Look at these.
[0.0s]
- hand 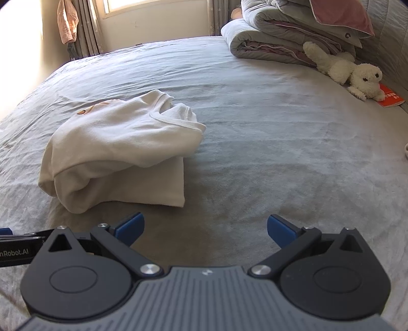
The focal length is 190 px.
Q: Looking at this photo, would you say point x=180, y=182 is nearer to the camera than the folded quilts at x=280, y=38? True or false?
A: true
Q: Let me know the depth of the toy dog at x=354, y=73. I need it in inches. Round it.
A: 16 inches
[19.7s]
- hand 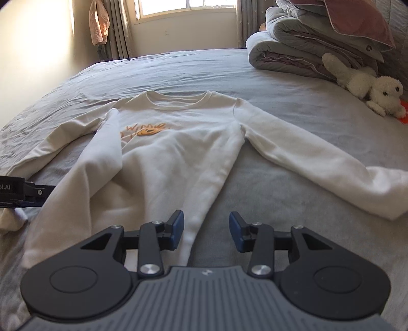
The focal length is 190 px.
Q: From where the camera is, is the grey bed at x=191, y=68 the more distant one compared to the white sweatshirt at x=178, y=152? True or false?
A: true
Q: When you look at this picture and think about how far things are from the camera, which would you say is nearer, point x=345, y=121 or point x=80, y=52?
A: point x=345, y=121
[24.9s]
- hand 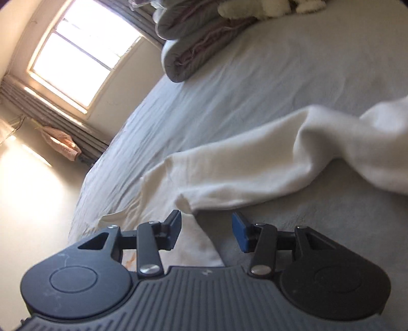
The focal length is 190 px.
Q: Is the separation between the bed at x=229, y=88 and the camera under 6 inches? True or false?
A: false
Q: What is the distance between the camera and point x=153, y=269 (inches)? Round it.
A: 2 inches
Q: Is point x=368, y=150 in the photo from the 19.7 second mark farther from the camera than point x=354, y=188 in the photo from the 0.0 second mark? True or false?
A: true
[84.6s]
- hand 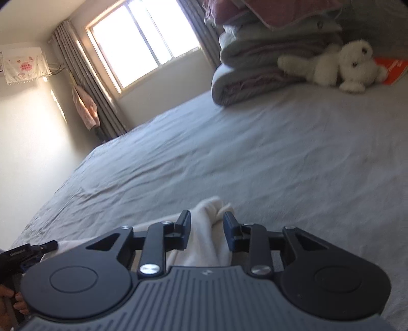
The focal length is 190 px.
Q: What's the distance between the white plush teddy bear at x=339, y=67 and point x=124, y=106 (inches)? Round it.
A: 103 inches
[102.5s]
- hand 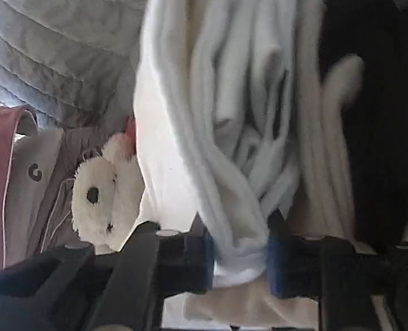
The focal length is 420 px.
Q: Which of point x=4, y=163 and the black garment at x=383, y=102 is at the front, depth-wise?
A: the black garment at x=383, y=102
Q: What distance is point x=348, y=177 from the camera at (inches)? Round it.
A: 5 inches
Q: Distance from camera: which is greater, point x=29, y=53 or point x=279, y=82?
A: point x=29, y=53
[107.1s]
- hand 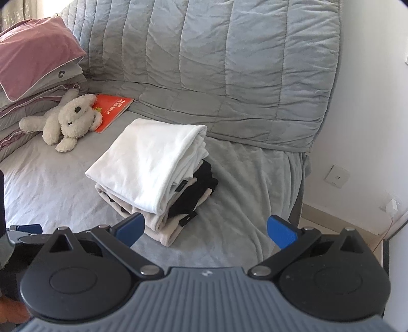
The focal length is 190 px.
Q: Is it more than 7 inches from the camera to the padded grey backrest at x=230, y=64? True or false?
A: true
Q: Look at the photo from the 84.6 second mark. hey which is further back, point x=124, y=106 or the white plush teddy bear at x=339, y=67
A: point x=124, y=106
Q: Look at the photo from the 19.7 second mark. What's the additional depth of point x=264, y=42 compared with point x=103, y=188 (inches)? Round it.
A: 14 inches
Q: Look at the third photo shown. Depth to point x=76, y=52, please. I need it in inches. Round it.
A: 67 inches
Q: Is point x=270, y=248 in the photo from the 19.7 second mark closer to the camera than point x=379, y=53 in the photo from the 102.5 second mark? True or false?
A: true
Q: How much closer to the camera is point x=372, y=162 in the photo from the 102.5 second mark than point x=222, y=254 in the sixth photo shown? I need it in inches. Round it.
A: 5 inches
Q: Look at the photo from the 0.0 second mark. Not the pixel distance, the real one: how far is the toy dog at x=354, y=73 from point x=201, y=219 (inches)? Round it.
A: 25 inches
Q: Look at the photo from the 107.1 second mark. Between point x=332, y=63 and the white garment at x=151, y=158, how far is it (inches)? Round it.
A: 16 inches
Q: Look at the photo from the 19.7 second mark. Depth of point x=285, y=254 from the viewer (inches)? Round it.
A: 5 inches
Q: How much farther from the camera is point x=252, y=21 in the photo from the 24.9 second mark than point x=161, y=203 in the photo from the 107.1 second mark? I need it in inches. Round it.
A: 7 inches
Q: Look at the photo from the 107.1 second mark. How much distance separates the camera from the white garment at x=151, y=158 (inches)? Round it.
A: 11 inches
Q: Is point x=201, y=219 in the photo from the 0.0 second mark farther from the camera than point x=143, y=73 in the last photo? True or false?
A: false
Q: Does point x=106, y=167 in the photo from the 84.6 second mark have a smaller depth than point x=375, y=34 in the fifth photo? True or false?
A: false
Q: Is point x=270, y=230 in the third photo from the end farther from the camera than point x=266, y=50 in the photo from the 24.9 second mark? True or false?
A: false
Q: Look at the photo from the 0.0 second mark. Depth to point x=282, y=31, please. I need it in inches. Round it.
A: 21 inches
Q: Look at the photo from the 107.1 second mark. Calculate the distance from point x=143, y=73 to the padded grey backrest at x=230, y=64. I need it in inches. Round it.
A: 12 inches
